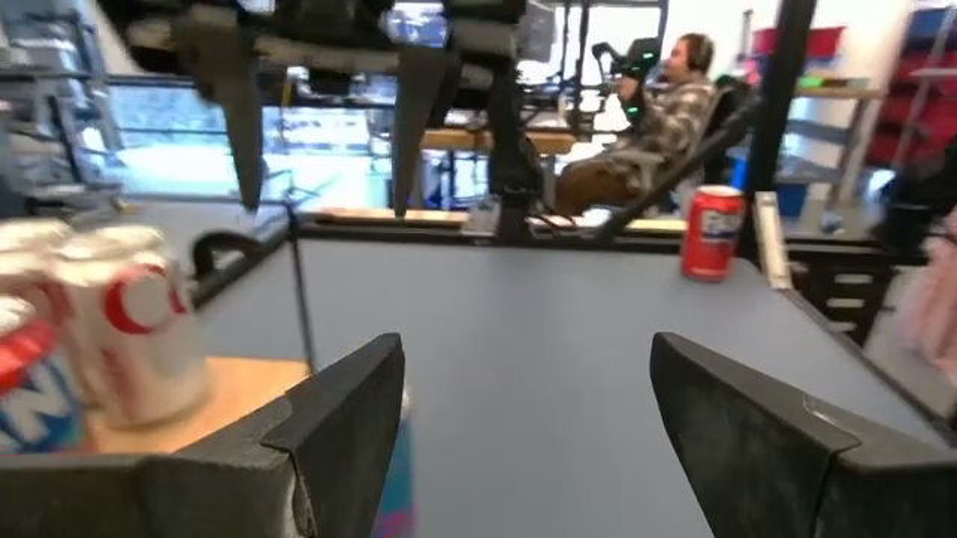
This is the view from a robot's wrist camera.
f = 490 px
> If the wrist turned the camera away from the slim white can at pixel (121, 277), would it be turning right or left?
Right
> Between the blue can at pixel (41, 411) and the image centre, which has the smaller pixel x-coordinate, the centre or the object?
The object
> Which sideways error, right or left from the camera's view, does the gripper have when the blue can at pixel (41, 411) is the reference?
Right
